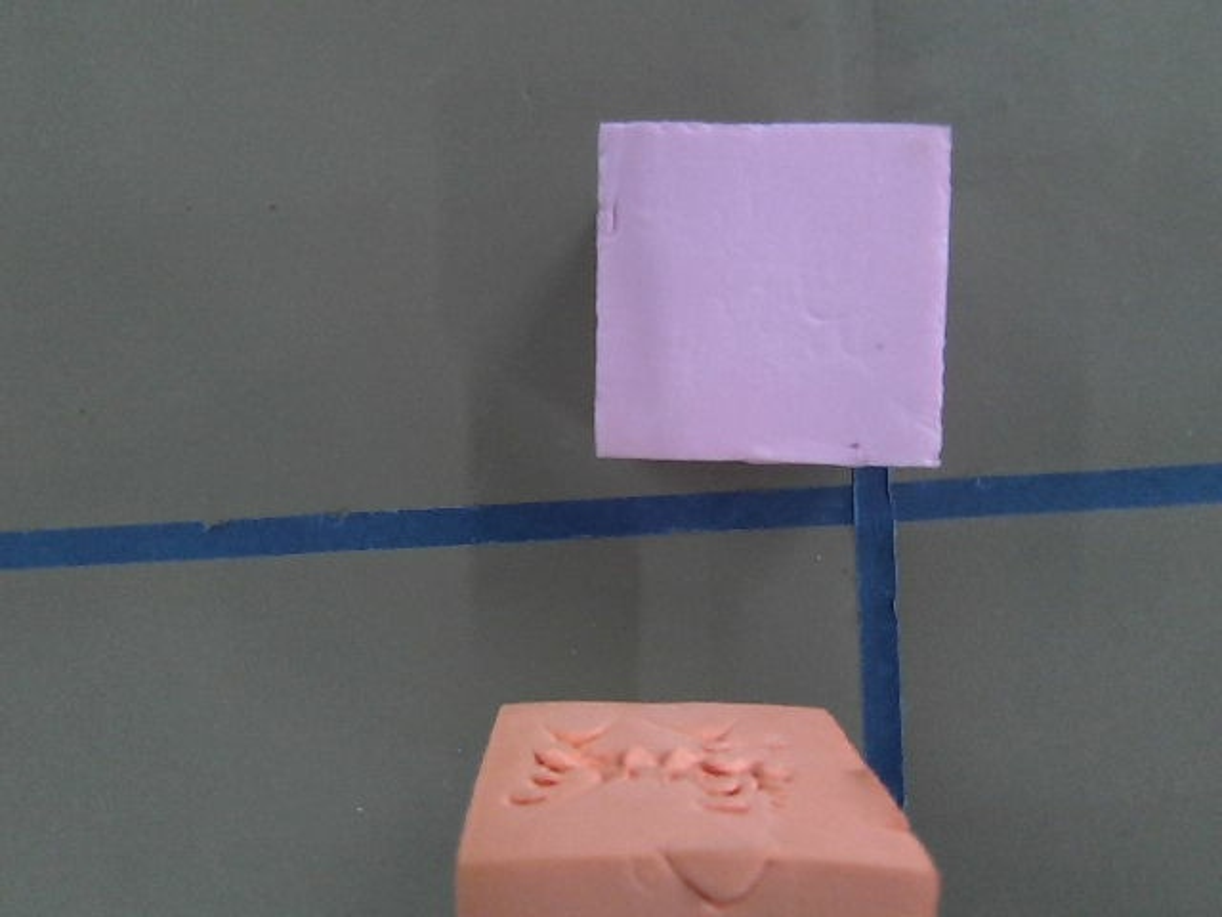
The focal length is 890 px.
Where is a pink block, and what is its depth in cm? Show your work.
Location: (774, 253)
Opposite edges: (597, 291), (943, 295)
Apparent span = sqrt((943 - 597)^2 + (295 - 291)^2) = 346 px
Real span: about 6.1 cm
Depth = focal length * real span / apparent span = 890 * 6.1 / 346 = 15.7 cm
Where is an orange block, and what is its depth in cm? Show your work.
Location: (613, 810)
Opposite edges: (468, 810), (900, 810)
Apparent span = 900 - 468 = 432 px
Real span: about 5.9 cm
Depth = focal length * real span / apparent span = 890 * 5.9 / 432 = 12.2 cm
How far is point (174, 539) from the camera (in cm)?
22.3
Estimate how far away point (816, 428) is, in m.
0.16
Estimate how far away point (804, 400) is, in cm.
15.9
